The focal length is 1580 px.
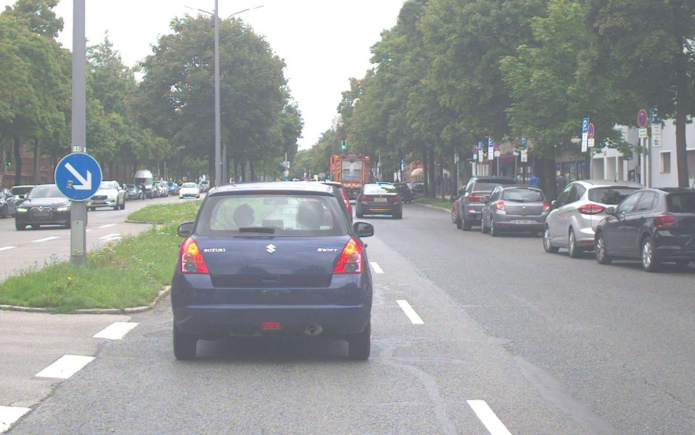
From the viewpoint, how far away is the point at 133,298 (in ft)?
59.0

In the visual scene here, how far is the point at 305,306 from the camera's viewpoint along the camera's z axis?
41.1 feet

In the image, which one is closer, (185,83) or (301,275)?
(301,275)

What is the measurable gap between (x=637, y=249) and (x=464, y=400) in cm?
1747

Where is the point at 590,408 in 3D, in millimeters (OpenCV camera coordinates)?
(1673, 1304, 10882)

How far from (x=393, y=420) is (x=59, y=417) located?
217 cm

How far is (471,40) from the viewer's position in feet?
173

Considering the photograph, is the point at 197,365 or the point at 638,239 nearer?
the point at 197,365

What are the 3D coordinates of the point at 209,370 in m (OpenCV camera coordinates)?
(-1.11, 1.22, 12.72)

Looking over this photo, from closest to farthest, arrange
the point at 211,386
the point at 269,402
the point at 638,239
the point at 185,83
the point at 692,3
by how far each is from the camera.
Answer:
the point at 269,402
the point at 211,386
the point at 638,239
the point at 692,3
the point at 185,83

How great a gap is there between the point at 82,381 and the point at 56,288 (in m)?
6.21

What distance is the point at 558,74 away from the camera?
4588 centimetres

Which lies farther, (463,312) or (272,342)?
(463,312)

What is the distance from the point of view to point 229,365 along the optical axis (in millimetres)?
13001

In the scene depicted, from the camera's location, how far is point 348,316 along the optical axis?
12.5m

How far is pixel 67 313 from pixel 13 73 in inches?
2470

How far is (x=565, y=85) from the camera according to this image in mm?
46159

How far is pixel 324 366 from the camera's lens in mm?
12958

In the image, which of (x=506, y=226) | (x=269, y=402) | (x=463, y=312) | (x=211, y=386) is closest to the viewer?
(x=269, y=402)

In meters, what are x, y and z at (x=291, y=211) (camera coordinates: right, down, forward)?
(-0.45, -0.05, 12.71)

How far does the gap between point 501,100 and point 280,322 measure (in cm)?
4250

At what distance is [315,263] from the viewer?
41.2 feet

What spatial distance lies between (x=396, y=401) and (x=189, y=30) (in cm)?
6068
